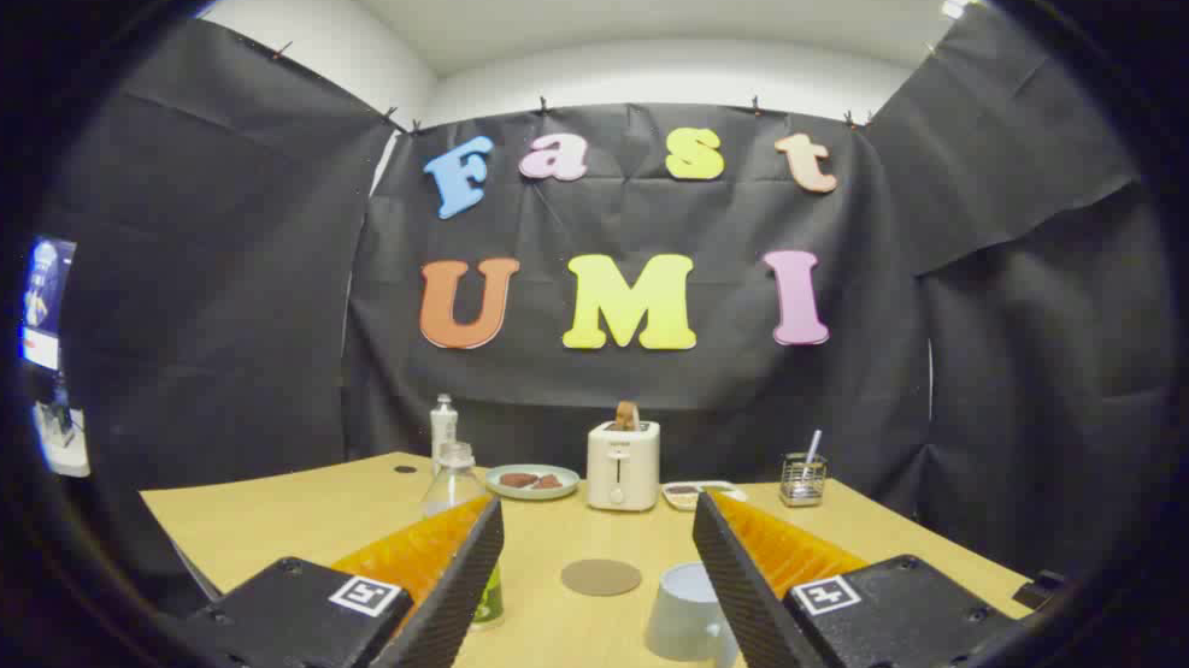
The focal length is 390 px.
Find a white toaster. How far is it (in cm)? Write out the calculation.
Pixel: (622, 465)
Edges: (587, 466), (658, 466)
Span in pixels = 658 - 587 = 71 px
Physical span ≈ 12.9 cm
Distance = focal length × physical span / span in pixels = 390 × 12.9 / 71 = 70.9 cm
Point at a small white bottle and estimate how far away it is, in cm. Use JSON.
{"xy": [442, 430], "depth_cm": 78.3}
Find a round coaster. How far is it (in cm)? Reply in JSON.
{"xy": [600, 577], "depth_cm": 38.1}
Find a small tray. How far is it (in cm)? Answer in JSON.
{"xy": [682, 496], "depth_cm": 68.8}
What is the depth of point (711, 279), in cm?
99.1
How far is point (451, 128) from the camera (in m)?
1.27
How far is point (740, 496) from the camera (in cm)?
65.0
